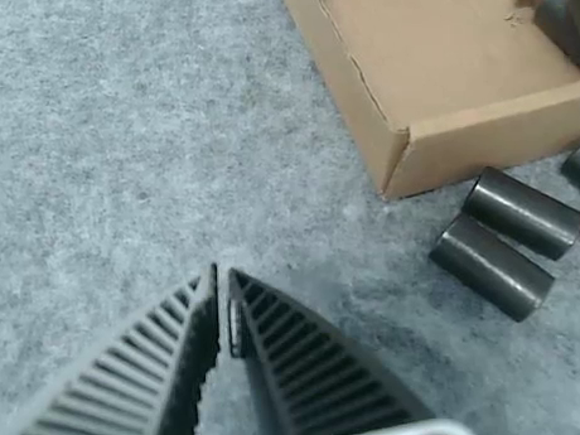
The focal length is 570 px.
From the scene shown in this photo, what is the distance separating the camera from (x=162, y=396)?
0.092m

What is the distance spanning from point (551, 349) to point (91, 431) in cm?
14.5

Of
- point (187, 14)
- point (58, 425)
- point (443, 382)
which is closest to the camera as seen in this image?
point (58, 425)

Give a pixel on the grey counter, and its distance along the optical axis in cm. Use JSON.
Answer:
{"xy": [68, 111], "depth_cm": 21.9}

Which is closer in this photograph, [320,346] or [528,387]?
[320,346]

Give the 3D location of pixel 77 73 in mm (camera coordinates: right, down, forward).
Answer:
(-87, -59, 229)

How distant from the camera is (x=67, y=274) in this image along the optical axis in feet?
0.614

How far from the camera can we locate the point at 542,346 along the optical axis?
0.181 meters

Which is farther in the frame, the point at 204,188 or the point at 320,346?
the point at 204,188

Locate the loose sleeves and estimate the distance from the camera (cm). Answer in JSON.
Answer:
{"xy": [521, 214], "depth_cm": 17.5}

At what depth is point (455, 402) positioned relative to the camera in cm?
17.3

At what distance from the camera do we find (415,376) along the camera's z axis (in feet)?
0.579

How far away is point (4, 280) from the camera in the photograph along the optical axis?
0.614 feet

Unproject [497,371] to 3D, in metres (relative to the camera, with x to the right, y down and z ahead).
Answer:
(0.062, 0.046, 0.177)

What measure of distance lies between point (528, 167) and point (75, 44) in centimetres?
18.7

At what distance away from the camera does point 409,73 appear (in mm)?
242

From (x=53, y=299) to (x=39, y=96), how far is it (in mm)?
87

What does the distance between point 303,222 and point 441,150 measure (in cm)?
5.3

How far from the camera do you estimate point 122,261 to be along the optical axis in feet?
0.619
